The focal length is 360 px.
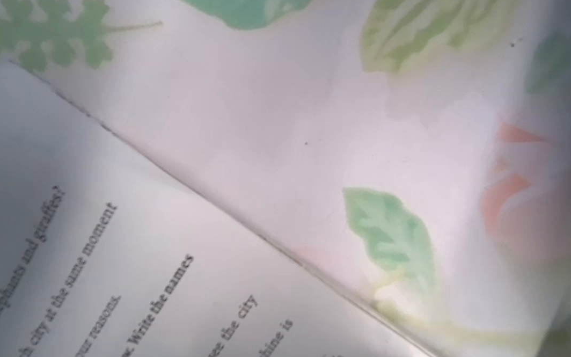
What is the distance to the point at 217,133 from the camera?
101mm

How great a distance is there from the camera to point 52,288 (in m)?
0.101

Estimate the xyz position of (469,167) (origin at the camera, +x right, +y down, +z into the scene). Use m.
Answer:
(0.055, -0.003, 0.102)

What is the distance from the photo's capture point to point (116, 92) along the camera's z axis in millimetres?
100

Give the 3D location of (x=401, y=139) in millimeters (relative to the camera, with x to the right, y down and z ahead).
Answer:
(34, -10, 102)

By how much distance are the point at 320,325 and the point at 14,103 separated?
9.9 cm

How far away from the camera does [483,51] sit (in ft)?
0.331

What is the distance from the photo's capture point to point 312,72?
101 millimetres

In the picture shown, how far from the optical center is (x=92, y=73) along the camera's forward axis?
3.95 inches

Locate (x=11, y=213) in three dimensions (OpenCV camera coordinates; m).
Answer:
(-0.071, 0.008, 0.101)

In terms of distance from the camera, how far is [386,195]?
10.2 cm

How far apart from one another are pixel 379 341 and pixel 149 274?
0.066 metres

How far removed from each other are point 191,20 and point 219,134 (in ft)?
0.098

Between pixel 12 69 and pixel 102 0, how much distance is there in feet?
0.093

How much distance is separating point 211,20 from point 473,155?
83mm

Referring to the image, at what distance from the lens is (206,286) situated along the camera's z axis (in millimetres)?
101

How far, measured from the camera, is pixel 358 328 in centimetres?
10.3

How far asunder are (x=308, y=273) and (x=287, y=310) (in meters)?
0.011
